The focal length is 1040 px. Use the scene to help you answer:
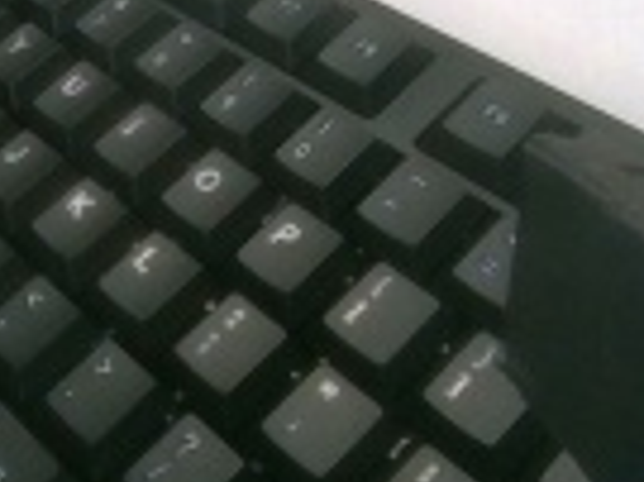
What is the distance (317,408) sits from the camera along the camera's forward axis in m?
0.16

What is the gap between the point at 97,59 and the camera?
0.20 m

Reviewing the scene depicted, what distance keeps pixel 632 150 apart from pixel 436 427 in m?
0.06

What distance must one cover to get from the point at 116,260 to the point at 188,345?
0.02 m

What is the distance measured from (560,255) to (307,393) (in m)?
0.07

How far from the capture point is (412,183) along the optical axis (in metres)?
0.18

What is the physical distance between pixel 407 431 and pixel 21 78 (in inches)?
4.04

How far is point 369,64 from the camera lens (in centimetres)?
19.1

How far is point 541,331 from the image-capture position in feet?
0.33

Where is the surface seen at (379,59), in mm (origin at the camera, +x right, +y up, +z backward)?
(10, 33, -191)

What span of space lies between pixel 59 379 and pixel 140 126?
1.97 inches

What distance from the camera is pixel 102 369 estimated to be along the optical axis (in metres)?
0.16

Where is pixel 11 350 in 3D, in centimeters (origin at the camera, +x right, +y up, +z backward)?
(-5.0, -1.8, -16.5)

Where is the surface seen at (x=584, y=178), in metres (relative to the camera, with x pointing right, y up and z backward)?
(0.022, 0.006, -0.094)

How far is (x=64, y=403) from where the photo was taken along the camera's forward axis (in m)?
0.16

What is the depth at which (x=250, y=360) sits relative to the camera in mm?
160

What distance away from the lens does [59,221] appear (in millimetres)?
178
